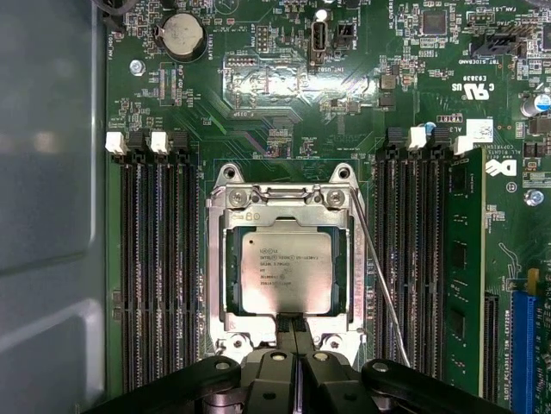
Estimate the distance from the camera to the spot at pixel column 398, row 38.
About 168 millimeters
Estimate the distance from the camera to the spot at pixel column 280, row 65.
About 170 millimeters
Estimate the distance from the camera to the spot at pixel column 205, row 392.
About 96 millimeters
